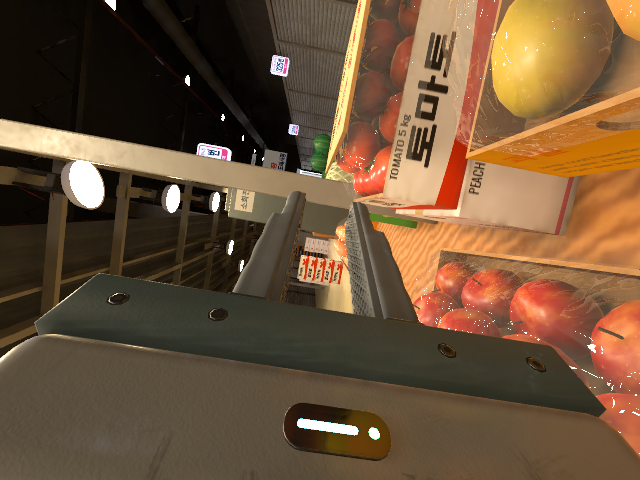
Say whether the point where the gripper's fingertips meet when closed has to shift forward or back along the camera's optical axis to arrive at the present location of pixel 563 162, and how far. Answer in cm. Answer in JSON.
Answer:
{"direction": "forward", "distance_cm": 5.0}

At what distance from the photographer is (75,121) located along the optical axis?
7.622m

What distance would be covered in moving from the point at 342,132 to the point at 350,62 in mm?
167

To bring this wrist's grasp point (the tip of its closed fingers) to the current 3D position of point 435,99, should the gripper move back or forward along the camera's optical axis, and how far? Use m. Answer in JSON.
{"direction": "forward", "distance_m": 0.195}

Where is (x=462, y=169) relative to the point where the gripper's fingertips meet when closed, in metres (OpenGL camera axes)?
(0.199, 0.081, -0.206)

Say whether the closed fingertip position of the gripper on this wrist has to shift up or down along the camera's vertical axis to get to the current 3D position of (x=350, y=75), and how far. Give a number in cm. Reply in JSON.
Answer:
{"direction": "up", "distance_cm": 19.5}

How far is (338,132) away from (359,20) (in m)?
0.144

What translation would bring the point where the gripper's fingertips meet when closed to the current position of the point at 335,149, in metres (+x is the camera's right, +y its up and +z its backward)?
(0.019, 0.119, -0.237)

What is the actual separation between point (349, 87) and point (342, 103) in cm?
11.6

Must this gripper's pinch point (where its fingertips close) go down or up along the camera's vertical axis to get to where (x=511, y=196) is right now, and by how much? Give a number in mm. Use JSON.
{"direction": "up", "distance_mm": 42}

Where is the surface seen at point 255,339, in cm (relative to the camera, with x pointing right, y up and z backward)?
(-1.5, -2.3, -6.6)

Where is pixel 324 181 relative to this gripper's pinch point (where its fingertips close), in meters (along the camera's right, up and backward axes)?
(0.008, 0.145, -0.607)

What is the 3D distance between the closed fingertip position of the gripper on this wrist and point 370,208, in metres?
0.639

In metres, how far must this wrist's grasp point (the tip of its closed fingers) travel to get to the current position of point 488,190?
0.312

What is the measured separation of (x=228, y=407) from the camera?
0.051m

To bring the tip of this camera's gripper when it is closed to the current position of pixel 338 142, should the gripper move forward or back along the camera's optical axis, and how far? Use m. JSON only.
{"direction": "forward", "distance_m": 0.190}

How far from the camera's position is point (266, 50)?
1587.1 centimetres

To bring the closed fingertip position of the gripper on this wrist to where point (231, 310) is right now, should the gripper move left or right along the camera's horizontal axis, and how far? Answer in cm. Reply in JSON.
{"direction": "left", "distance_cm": 2.7}

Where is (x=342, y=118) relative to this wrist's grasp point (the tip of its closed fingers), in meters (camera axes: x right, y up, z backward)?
(0.026, 0.144, -0.182)

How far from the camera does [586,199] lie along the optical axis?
395 mm
